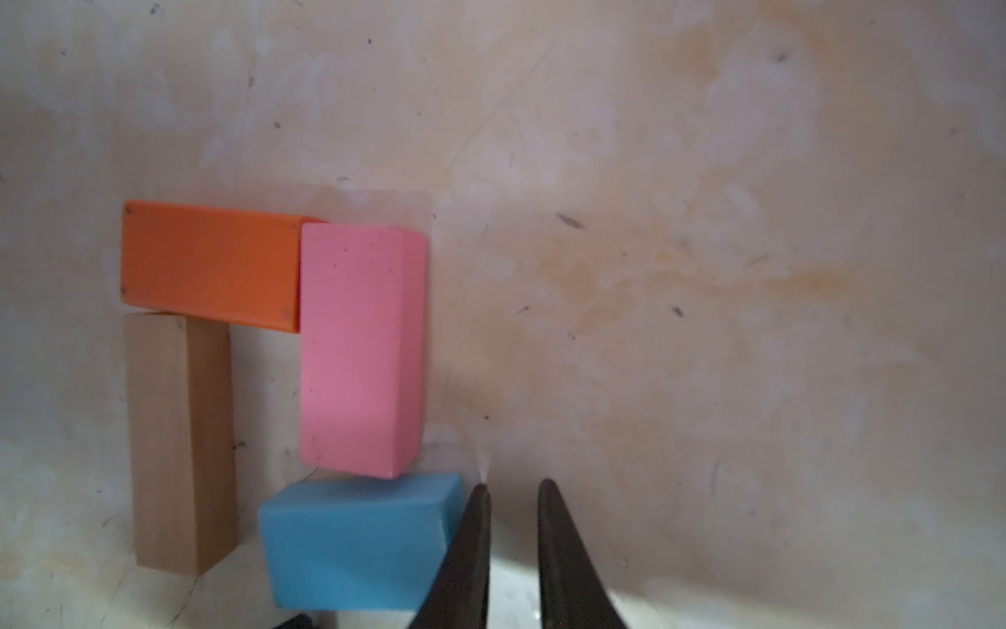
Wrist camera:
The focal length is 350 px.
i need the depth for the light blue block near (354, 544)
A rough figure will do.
Approx. 94 mm
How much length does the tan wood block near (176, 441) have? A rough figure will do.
Approx. 74 mm
